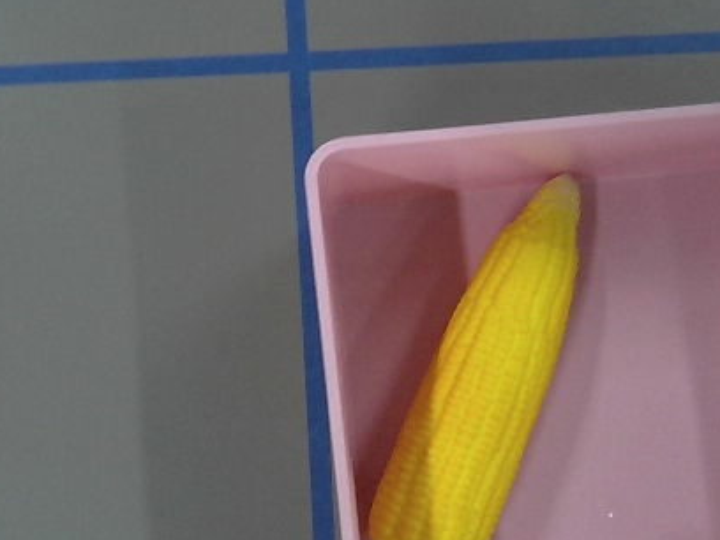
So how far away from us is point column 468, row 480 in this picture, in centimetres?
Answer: 33.5 cm
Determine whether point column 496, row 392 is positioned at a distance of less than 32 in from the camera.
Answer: yep
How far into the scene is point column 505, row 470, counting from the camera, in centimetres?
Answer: 34.4 cm
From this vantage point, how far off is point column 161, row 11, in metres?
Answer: 0.389 m
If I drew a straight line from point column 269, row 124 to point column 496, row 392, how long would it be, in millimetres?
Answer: 162 mm
